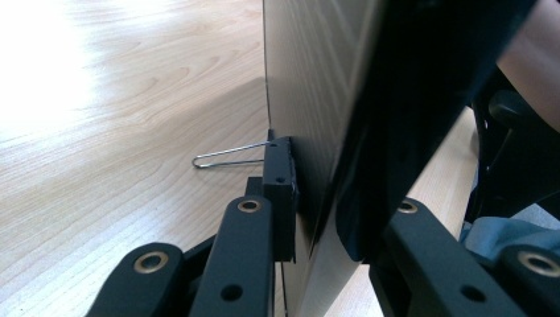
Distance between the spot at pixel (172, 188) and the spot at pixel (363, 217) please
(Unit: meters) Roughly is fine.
0.20 m
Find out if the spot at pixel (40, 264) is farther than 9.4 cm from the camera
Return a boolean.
True
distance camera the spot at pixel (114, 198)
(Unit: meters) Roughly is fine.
0.21 m
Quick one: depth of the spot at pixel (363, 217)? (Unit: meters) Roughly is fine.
0.06 m
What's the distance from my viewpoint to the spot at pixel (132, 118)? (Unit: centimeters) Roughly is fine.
26 cm
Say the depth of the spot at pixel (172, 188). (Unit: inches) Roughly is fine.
9 in
